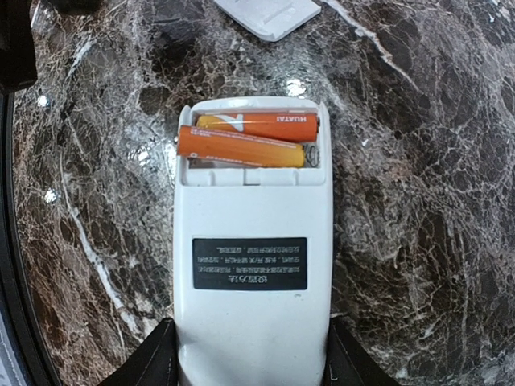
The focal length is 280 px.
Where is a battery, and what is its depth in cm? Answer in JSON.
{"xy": [294, 128], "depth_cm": 9.2}
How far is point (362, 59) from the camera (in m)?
0.10
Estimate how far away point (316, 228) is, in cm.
8.5
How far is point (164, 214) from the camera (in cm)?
11.5
